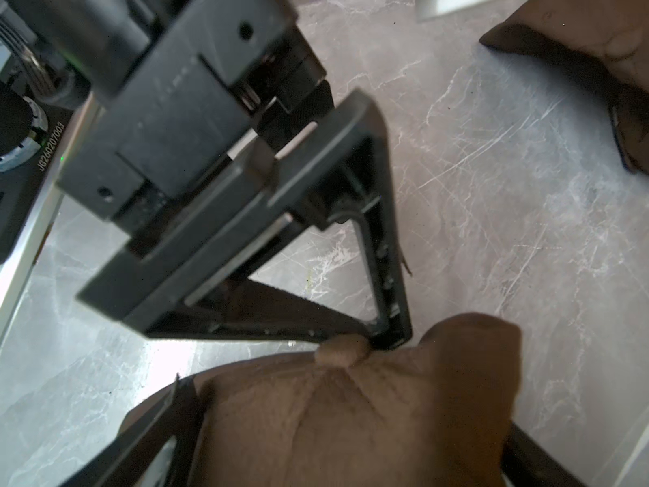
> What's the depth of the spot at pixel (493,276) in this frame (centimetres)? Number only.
21.5
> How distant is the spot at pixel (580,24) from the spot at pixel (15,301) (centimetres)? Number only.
44.6
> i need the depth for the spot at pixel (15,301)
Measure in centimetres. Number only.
19.6
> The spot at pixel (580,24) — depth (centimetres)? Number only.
19.2
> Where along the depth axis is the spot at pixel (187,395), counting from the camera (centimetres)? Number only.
8.7
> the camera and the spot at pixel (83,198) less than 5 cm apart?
No.
